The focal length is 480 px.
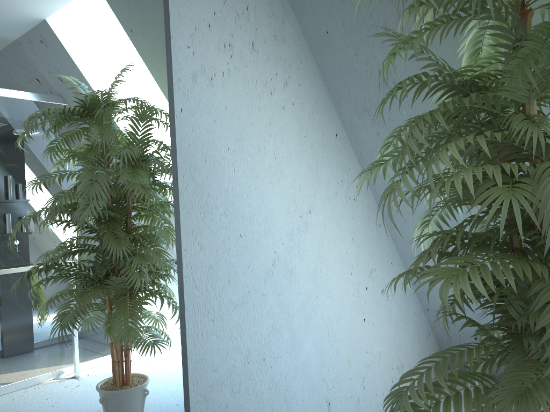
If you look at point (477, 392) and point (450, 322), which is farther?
point (450, 322)

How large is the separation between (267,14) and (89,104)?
954mm

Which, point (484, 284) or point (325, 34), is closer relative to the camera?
point (484, 284)

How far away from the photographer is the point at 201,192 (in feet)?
5.66

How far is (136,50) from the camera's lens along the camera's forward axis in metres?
1.57

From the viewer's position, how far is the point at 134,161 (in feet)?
5.06

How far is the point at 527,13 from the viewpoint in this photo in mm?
1191

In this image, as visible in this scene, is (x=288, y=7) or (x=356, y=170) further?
(x=356, y=170)

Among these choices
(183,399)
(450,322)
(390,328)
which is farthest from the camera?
(450,322)

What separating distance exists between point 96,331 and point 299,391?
40.6 inches

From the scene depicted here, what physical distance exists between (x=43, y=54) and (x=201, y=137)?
58cm

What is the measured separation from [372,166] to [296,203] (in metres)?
0.75

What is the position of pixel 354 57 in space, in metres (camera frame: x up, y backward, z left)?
(0.68, -2.17, -0.36)

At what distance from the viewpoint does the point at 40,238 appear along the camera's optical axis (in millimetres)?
1310

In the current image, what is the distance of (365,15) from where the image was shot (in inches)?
79.3

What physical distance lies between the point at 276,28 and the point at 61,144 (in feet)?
3.67

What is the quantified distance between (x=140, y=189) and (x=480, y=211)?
1041mm

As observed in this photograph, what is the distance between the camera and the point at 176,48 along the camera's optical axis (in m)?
1.67

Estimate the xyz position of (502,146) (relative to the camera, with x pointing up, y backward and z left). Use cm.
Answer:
(14, -116, -55)

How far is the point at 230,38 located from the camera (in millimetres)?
1865

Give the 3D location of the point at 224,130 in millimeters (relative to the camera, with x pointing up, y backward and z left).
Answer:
(289, -1821, 194)

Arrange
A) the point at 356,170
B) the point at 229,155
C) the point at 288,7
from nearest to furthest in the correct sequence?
the point at 229,155
the point at 288,7
the point at 356,170

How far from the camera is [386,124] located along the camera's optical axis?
2307 mm
